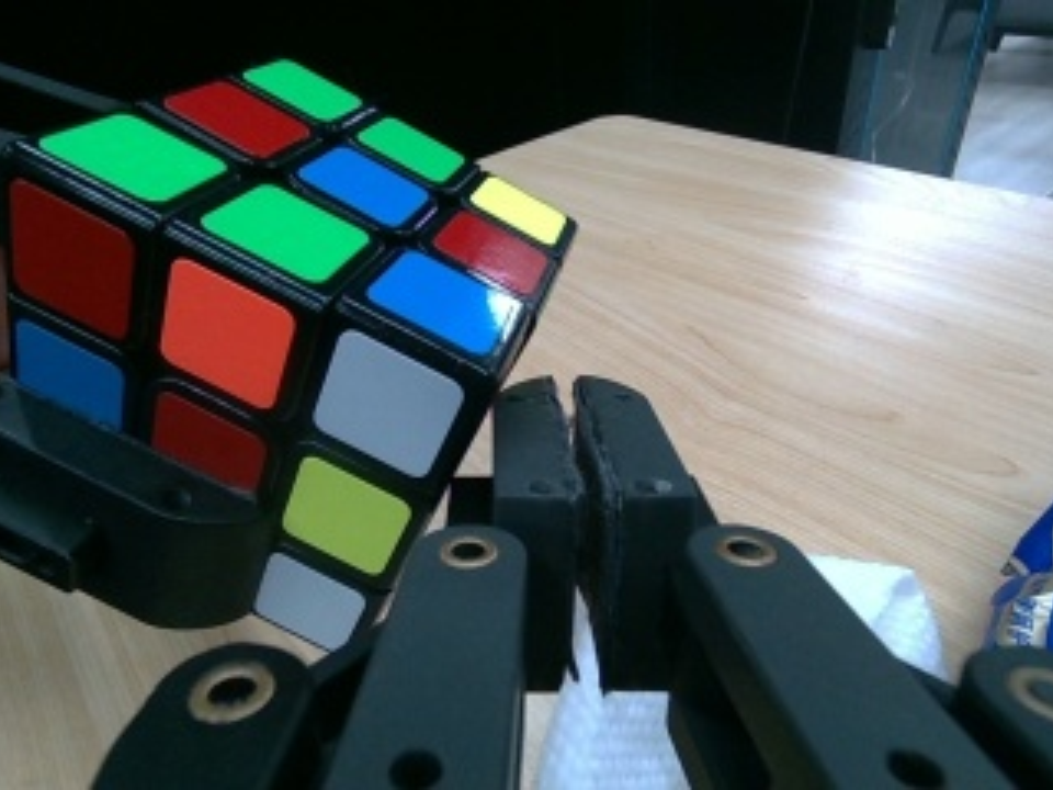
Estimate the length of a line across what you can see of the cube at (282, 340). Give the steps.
Real span ~ 6.0 cm
Edge pixels: (8, 190), (470, 443)
Span in the image = sqrt((470 - 8)**2 + (443 - 190)**2) = 527 px
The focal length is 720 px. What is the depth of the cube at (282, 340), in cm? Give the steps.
Distance = focal length * real span / span in the image = 720 * 6.0 / 527 = 8.2 cm
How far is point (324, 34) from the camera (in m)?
1.051
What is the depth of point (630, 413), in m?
0.095
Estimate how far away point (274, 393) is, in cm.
9.0
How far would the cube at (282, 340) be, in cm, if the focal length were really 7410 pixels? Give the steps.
Distance = focal length * real span / span in the image = 7410 * 6.0 / 527 = 84.4 cm
